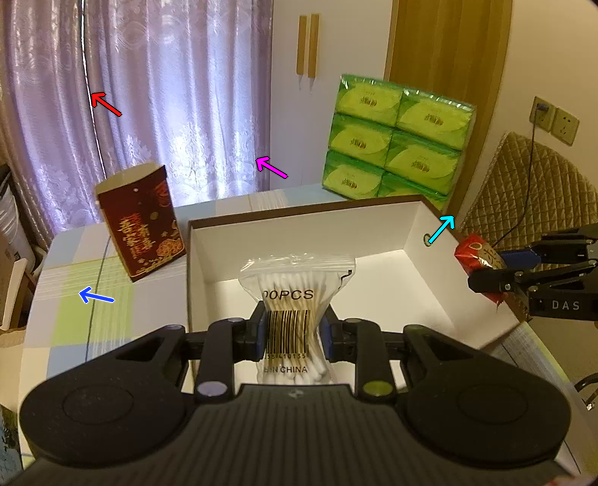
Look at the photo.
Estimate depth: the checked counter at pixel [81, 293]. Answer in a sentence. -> The estimated depth of the checked counter at pixel [81, 293] from the camera is 35.8 centimetres.
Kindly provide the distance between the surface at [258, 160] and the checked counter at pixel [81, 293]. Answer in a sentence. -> The distance separating the surface at [258, 160] and the checked counter at pixel [81, 293] is roughly 117.0 centimetres.
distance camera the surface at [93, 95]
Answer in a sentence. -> The surface at [93, 95] appears at a camera distance of 85.5 centimetres.
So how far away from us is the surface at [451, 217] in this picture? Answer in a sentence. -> The depth at the surface at [451, 217] is 98.1 centimetres.
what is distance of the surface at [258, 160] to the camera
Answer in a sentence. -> Measured from the camera, the surface at [258, 160] is 140.2 centimetres away.
